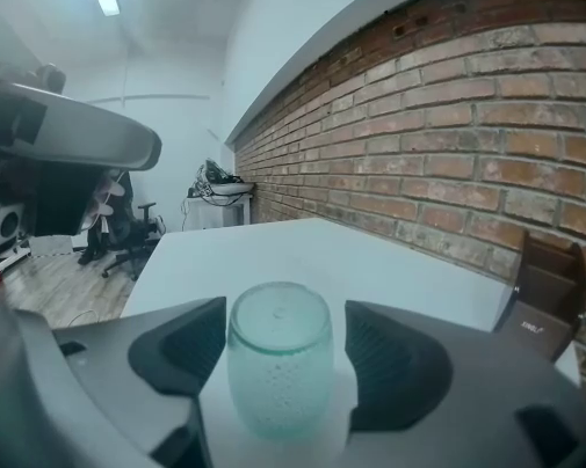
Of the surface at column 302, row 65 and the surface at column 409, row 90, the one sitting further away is the surface at column 302, row 65.
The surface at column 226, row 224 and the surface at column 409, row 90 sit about 2.42 m from each other.
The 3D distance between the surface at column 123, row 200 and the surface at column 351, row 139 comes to 2.10 m.
